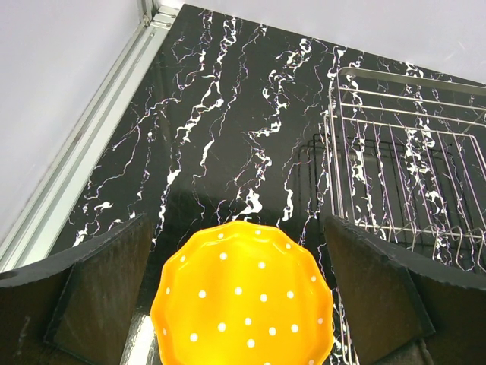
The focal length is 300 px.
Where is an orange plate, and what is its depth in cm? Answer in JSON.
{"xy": [244, 298], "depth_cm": 33.4}
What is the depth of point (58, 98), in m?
0.45
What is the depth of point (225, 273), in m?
0.35
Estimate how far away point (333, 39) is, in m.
0.62
